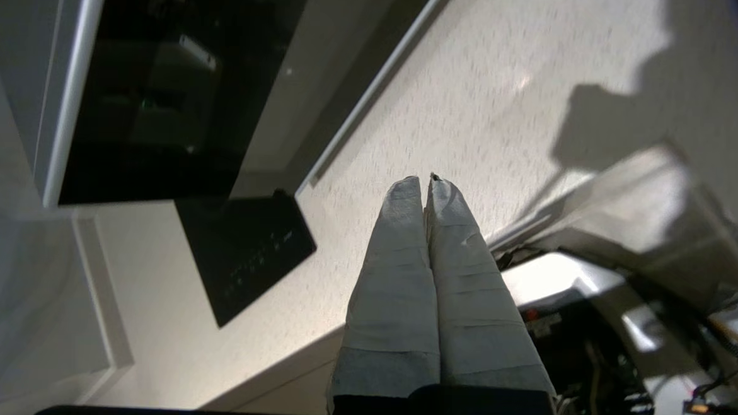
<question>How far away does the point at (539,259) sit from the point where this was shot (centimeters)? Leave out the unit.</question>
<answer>35.3</answer>
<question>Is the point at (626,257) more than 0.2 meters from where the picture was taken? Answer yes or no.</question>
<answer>Yes.</answer>
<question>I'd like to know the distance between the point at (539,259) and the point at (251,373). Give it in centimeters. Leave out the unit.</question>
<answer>53.4</answer>
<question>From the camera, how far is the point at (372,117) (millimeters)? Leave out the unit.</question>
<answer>467</answer>
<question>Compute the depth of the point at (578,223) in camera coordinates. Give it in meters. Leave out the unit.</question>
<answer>0.328</answer>
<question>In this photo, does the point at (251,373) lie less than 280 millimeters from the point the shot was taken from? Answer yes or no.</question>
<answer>No.</answer>
